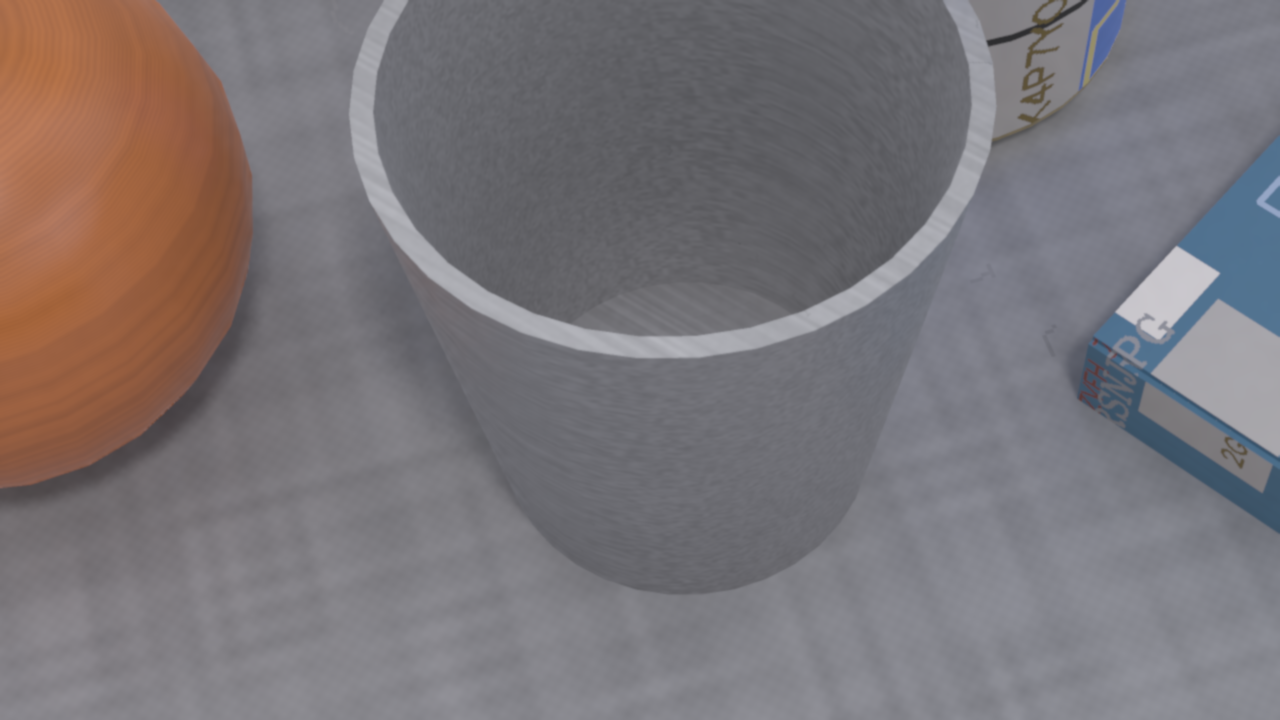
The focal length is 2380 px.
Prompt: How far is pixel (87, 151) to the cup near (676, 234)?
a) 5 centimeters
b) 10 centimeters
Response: b

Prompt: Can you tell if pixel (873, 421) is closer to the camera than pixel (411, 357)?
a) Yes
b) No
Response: a

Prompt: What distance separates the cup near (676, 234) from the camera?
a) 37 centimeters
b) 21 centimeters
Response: a

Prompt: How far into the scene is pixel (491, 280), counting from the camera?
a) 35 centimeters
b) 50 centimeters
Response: a

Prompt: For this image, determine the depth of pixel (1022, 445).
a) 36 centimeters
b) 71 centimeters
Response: a

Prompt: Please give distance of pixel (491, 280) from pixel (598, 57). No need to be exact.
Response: 4 centimeters

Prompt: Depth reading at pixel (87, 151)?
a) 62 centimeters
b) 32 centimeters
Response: b

